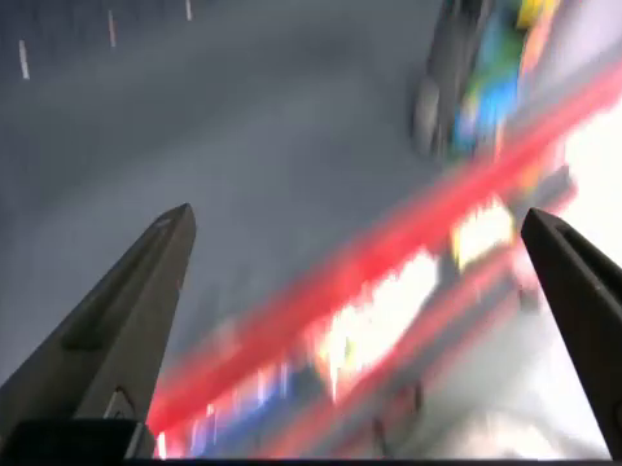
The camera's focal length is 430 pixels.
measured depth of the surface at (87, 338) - 8cm
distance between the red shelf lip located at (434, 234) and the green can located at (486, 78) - 11cm
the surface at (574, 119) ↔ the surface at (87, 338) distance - 39cm
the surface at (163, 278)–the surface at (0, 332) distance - 20cm
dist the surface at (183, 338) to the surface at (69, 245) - 10cm
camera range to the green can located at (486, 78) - 25cm
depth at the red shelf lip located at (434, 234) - 30cm
